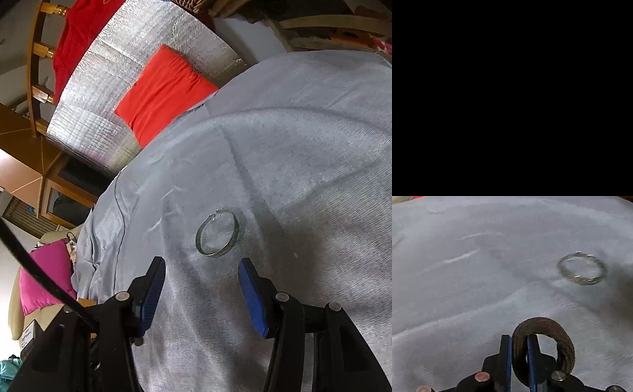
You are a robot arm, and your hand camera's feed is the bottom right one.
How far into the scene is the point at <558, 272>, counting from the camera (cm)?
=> 23.0 centimetres
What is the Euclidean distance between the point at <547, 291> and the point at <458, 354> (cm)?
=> 11.8 centimetres
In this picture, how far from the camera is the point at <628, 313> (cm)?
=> 17.6 centimetres
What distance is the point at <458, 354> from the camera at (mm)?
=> 170 millimetres
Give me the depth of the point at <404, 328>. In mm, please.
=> 198 millimetres
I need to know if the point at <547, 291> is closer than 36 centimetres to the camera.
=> Yes
